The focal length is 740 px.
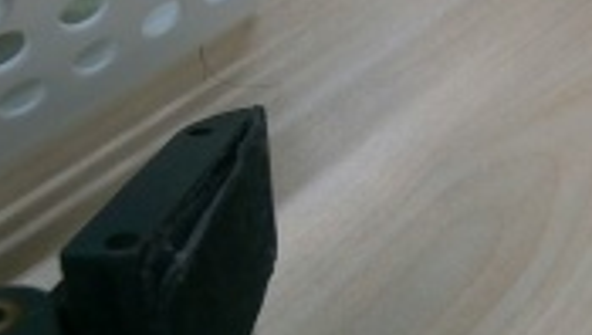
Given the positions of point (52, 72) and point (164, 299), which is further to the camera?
point (52, 72)

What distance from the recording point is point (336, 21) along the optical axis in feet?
0.614

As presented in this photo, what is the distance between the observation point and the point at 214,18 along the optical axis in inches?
6.73

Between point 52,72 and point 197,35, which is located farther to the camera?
point 197,35

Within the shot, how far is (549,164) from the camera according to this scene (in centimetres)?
17.4

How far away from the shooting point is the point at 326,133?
174mm

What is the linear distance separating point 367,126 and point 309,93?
0.016 m

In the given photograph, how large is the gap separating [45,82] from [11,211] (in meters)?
0.029

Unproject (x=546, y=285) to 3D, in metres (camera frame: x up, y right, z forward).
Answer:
(-0.027, 0.056, 0.161)

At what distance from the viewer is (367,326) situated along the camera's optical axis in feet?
0.508

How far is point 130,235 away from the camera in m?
0.073

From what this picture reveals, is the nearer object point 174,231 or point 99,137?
point 174,231

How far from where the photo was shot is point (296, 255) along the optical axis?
0.527ft

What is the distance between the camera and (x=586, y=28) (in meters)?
0.194

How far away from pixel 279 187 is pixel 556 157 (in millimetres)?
68

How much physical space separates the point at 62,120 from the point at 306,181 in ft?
0.167

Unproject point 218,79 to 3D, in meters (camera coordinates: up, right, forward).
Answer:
(0.021, -0.017, 0.178)

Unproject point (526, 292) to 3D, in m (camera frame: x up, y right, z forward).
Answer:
(-0.028, 0.051, 0.159)

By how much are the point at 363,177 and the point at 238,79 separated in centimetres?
3.8

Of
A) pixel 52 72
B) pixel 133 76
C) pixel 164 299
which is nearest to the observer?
pixel 164 299

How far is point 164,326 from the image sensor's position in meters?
0.071

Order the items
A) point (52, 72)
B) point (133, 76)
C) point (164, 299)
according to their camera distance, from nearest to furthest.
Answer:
point (164, 299)
point (52, 72)
point (133, 76)
